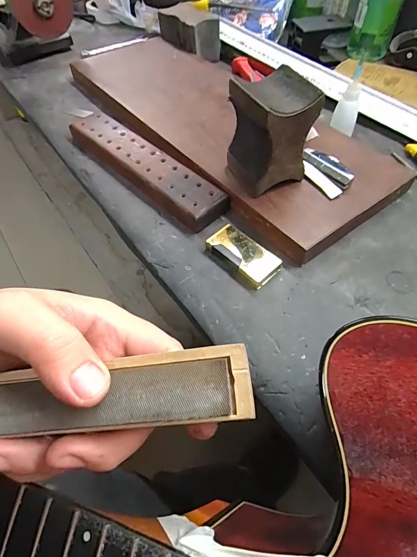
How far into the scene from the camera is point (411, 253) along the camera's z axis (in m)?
0.332

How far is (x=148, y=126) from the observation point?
422 millimetres

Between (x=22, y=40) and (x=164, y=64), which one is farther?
(x=22, y=40)

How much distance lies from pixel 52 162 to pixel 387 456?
6.310 ft

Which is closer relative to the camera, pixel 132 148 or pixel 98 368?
pixel 98 368

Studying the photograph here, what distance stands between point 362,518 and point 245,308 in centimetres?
18.0

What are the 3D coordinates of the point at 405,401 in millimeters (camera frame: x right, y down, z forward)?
(81, 51, 142)

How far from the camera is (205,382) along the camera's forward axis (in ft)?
0.507

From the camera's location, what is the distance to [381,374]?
0.149 metres

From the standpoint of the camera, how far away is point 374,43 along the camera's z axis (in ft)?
1.799

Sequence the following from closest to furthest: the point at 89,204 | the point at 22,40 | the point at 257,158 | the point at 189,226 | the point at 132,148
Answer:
the point at 257,158 < the point at 189,226 < the point at 132,148 < the point at 22,40 < the point at 89,204

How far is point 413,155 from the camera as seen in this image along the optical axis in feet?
1.356

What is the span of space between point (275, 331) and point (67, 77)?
1.849 feet

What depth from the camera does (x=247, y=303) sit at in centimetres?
30.4

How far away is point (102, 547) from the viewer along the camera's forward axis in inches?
6.49

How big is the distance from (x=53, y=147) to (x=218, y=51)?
13.11 inches

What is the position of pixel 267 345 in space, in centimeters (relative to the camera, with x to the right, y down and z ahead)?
(4.9, 5.5, 28.0)

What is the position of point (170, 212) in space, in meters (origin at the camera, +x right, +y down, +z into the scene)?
(-0.041, -0.071, 0.363)

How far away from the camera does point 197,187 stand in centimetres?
35.7

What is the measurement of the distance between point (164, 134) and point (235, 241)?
0.625 ft

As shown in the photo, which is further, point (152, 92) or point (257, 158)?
point (152, 92)

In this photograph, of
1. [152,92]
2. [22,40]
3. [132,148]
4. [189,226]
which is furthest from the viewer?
[22,40]

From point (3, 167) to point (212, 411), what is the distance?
2.099 meters
